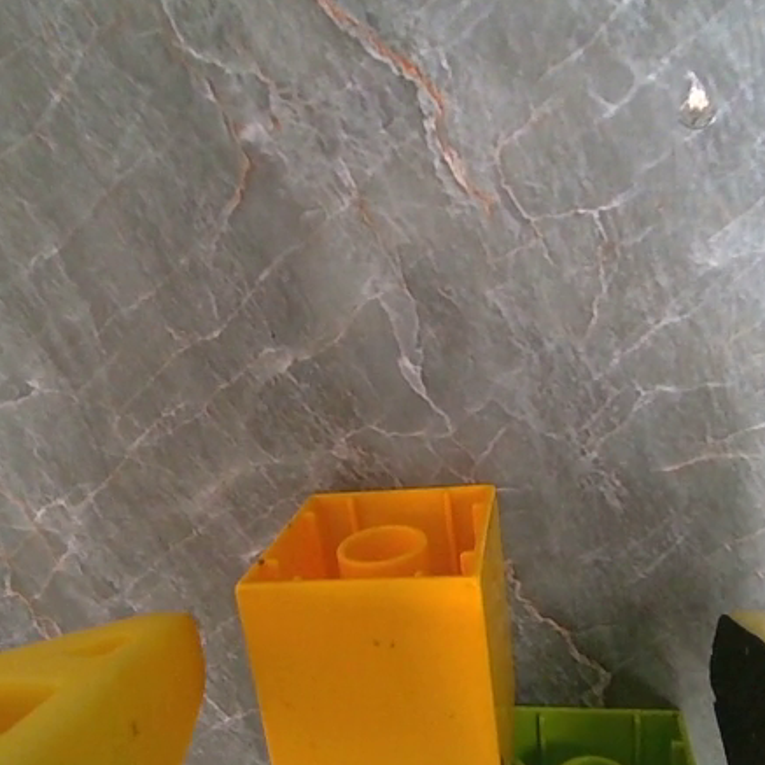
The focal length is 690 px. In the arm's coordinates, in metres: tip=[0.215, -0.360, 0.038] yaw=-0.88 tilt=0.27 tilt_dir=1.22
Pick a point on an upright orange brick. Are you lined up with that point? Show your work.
Upright orange brick: at (380, 667)
Going straight down, the gripper lands at: (444, 652)
Error right in the image: about -0.008 m
Error up in the image: about 0.001 m
Image right, in the arm's axes = (cos(yaw), sin(yaw)) = (cos(-0.88), sin(-0.88)) = (0.637, -0.771)
Image up, in the arm's axes = (-sin(yaw), cos(yaw)) = (0.771, 0.637)
Move = error right * image right + error up * image up = -0.008 * (0.637, -0.771) + 0.001 * (0.771, 0.637) = (-0.004, 0.007) m
Target = tip + move = (0.215, -0.360) + (-0.004, 0.007) = (0.211, -0.353) m
Length of the move = sqrt((-0.004)^2 + 0.007^2) = 0.008 m
Lined up (within 0.02 m)? 0.008 < 0.02, so yes
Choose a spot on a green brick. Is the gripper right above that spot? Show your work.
Green brick: at (594, 764)
Going straight down, the gripper lands at: (444, 652)
Error right in the image: about 0.021 m
Error up in the image: about -0.028 m
Image right, in the arm's axes = (cos(yaw), sin(yaw)) = (cos(-0.88), sin(-0.88)) = (0.637, -0.771)
Image up, in the arm's axes = (-sin(yaw), cos(yaw)) = (0.771, 0.637)
Move = error right * image right + error up * image up = 0.021 * (0.637, -0.771) + (-0.028) * (0.771, 0.637) = (-0.008, -0.034) m
Target = tip + move = (0.215, -0.360) + (-0.008, -0.034) = (0.207, -0.394) m
Length of the move = sqrt((-0.008)^2 + (-0.034)^2) = 0.035 m
Lined up (within 0.02 m)? 0.035 >= 0.02, so no
